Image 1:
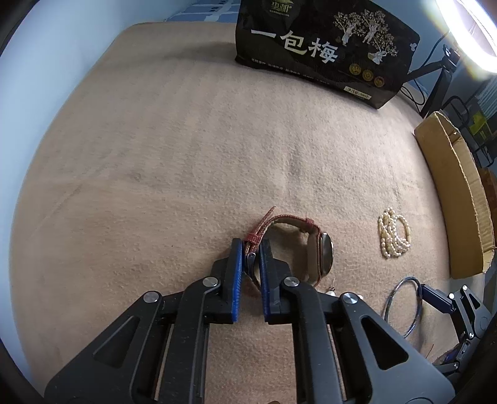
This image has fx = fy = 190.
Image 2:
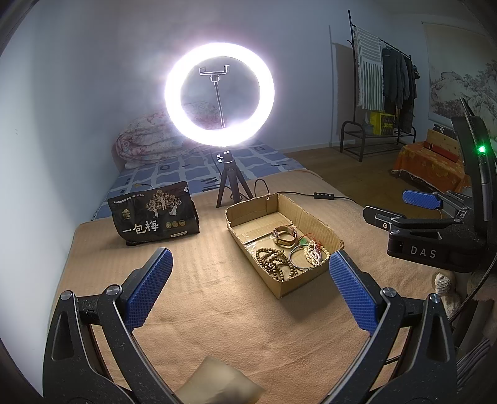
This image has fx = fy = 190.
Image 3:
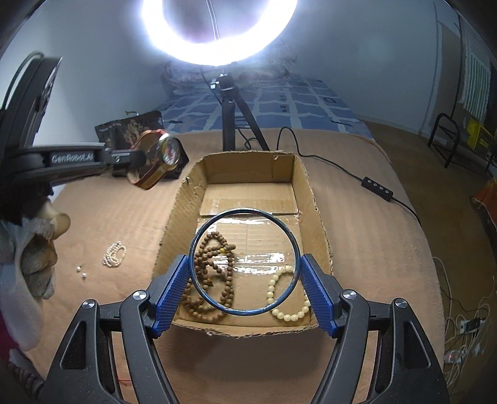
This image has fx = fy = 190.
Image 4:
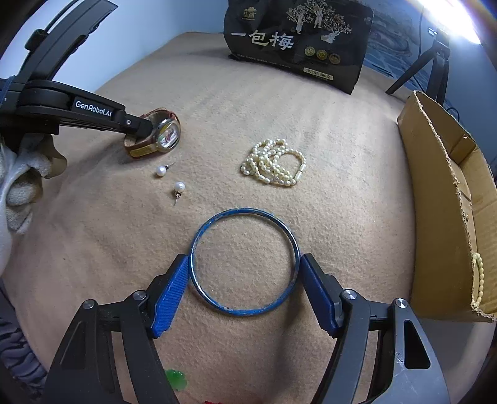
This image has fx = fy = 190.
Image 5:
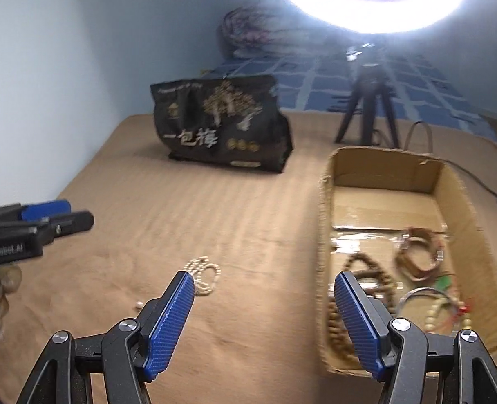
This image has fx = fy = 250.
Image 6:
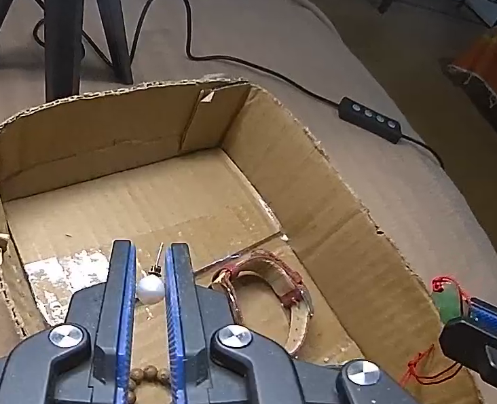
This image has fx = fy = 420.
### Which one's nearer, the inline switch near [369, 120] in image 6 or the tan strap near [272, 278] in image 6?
The tan strap.

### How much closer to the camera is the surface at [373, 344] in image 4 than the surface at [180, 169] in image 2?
34.2 inches.

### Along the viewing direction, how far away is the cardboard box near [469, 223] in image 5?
7.7 inches.

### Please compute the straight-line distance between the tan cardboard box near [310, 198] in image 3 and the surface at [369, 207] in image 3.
5.5 inches.

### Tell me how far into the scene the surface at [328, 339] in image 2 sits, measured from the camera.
9.1 inches.

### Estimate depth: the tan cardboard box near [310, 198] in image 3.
9.3 inches.

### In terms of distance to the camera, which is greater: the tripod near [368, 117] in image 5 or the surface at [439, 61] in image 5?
The surface at [439, 61] in image 5.

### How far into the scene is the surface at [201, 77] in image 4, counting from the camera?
9.2 inches.

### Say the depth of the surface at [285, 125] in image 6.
9.9 inches.

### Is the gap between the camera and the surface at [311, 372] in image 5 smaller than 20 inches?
Yes.

